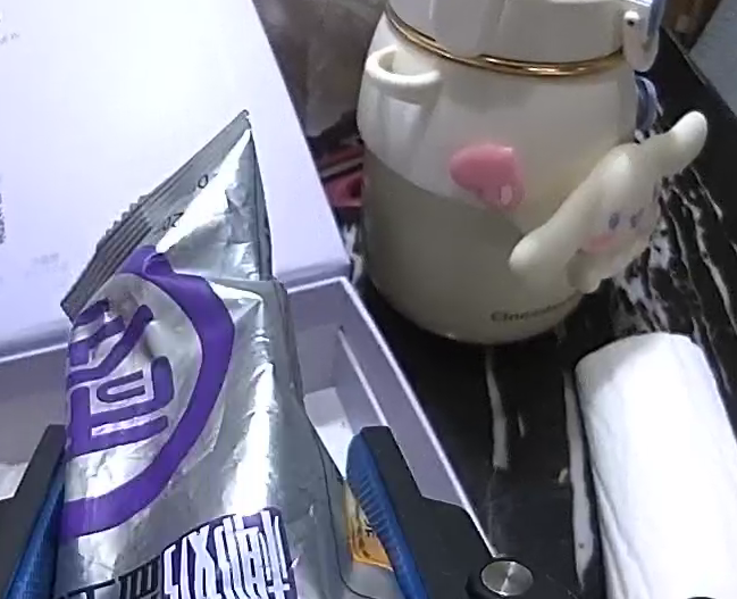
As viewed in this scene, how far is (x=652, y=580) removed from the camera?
0.182 meters

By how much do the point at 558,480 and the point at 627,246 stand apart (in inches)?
3.18

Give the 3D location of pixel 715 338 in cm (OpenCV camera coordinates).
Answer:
(15.2, 1.8, 27.7)

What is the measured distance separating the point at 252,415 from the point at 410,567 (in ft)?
0.096

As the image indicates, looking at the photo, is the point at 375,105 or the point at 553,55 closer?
the point at 553,55

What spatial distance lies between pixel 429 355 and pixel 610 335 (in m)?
0.078

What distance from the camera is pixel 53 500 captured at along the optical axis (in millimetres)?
91

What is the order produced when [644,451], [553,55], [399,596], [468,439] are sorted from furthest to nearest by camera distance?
[468,439] → [644,451] → [553,55] → [399,596]

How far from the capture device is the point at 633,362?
0.229m

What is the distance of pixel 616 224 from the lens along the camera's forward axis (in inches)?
7.97

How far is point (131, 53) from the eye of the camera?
0.740 feet

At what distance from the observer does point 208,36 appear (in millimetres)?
233

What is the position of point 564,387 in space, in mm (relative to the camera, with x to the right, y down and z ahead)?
(75, 33, 257)

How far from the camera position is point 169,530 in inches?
3.26

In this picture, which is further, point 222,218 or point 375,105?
point 375,105

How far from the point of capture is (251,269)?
0.113 metres

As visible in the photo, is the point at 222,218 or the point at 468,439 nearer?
the point at 222,218

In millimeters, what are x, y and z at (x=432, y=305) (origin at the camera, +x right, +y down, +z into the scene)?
(22, 2, 246)

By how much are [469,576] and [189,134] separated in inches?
6.99

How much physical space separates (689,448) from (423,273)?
0.108 m

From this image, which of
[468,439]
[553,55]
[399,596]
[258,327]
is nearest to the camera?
[399,596]

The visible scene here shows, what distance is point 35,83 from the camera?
0.705 feet

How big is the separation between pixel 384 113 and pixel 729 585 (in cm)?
17.7
